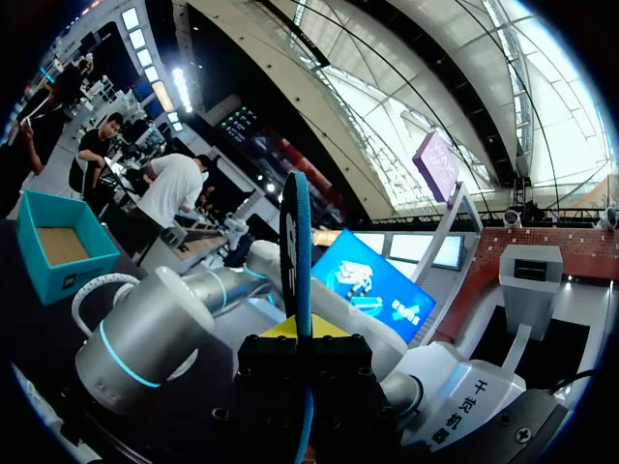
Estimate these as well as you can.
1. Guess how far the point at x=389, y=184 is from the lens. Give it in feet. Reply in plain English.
Looks like 17 ft.
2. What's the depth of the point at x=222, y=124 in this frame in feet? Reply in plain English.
That's 17 ft.
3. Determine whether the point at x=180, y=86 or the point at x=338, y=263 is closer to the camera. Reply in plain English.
I'd say the point at x=338, y=263.
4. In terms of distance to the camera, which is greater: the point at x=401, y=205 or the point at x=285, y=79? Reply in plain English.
The point at x=401, y=205 is deeper.
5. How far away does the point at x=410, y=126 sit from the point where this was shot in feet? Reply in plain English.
Roughly 12 ft from the viewpoint.
